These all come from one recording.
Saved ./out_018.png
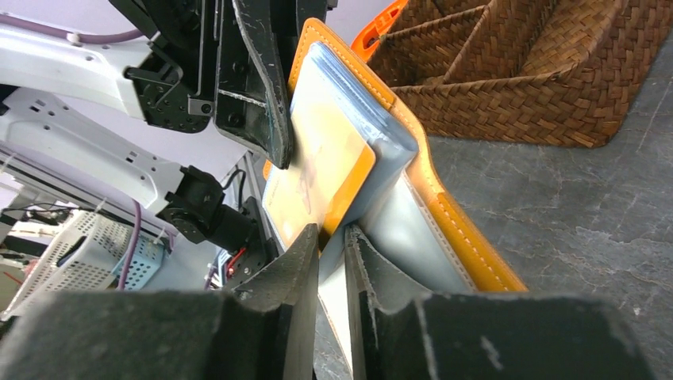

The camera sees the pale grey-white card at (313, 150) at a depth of 147 mm.
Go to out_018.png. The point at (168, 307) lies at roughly 33 mm from the camera.
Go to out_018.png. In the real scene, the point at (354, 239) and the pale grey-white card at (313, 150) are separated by 47 mm, point to point.
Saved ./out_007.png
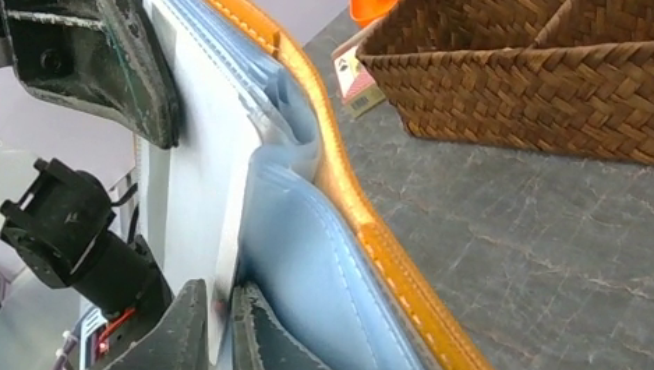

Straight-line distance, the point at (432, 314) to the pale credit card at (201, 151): 63 mm.
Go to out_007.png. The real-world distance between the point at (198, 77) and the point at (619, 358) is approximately 231 mm.
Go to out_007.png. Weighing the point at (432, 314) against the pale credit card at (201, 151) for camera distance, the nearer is the point at (432, 314).
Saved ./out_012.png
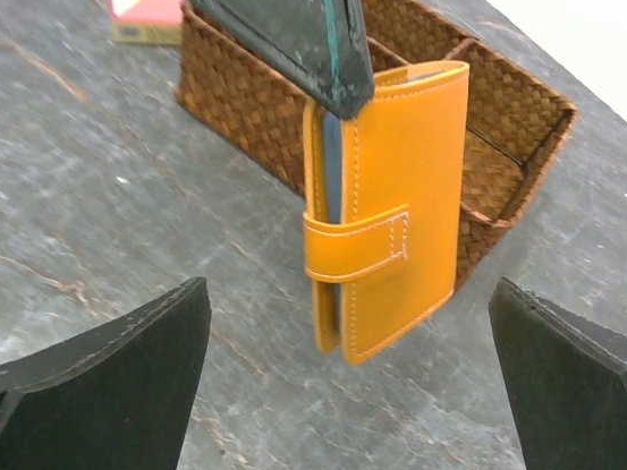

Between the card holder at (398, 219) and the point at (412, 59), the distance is 322 mm.
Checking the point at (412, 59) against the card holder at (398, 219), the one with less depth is the card holder at (398, 219).
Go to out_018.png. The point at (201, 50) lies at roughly 203 mm from the camera.
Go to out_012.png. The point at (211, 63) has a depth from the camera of 333 mm.
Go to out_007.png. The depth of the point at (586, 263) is 315 mm.
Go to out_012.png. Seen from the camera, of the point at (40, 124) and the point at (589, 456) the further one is the point at (40, 124).
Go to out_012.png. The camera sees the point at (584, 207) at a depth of 428 mm.
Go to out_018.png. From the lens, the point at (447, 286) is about 103 mm away.
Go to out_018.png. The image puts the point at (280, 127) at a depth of 160 mm.
